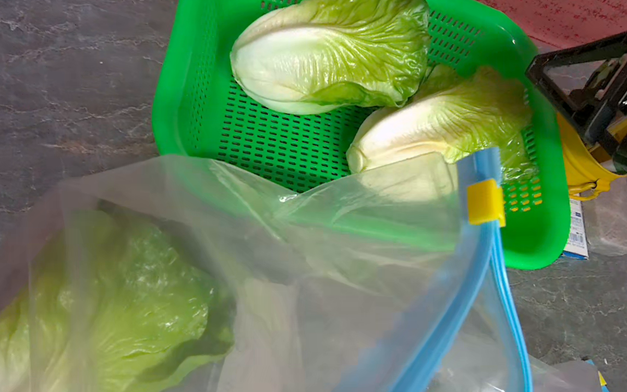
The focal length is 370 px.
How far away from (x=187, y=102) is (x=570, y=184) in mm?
389

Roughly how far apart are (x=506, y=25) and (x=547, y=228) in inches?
8.38

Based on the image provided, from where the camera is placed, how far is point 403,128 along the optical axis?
34.6cm

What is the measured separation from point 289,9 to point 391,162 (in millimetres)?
159

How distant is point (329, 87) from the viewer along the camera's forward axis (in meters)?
0.34

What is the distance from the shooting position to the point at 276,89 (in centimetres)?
34.7

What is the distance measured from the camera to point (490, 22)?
416 mm

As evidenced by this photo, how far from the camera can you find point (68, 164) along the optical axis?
31.0 centimetres

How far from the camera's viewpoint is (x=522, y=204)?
0.38m

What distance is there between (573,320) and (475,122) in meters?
0.28

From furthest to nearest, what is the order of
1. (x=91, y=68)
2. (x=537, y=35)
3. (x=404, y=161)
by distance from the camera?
1. (x=537, y=35)
2. (x=91, y=68)
3. (x=404, y=161)

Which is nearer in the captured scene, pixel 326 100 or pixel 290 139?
pixel 326 100

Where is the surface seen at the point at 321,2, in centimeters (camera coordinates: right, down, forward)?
(0.6, -16.3, 34.5)

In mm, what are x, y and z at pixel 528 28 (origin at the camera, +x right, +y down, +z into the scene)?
(342, -249, 615)

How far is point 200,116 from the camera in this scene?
33.9cm

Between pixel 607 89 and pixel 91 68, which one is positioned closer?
pixel 607 89

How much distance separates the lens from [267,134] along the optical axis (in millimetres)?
379
